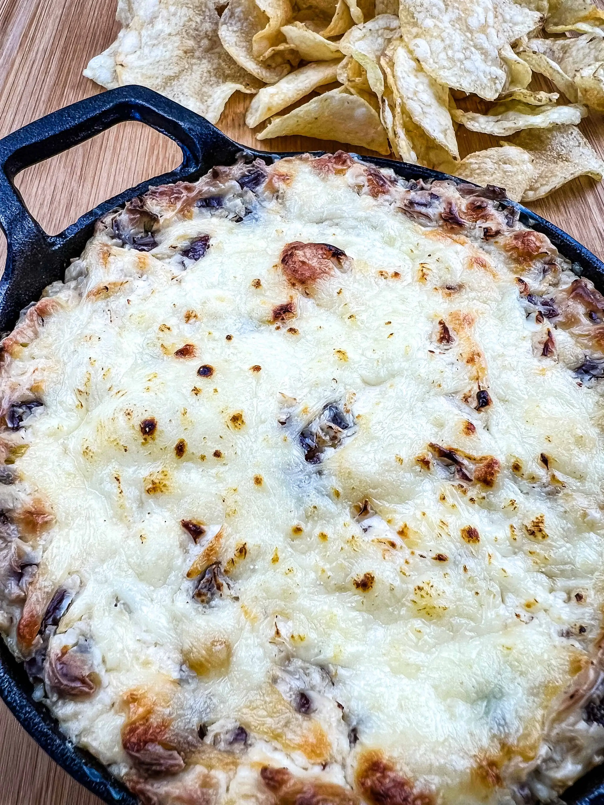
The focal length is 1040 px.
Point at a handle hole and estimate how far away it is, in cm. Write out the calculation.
Position in the image: (95, 172)
Edge pixels: (26, 203), (169, 138)
Apparent size = √((169 − 26)² + (203 − 138)²) = 157 px
True size ≈ 7.5 cm
Distance from the camera = focal length × true size / apparent size = 1040 × 7.5 / 157 = 49.7 cm
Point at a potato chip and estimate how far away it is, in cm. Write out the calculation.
Position in the image: (333, 121)
Edge pixels: (274, 118), (382, 126)
Apparent size = √((382 − 274)² + (126 − 118)²) = 108 px
True size ≈ 4.9 cm
Distance from the camera = focal length × true size / apparent size = 1040 × 4.9 / 108 = 47.2 cm
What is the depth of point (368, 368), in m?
0.339
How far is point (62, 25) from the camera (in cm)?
54.3
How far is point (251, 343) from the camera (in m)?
0.343
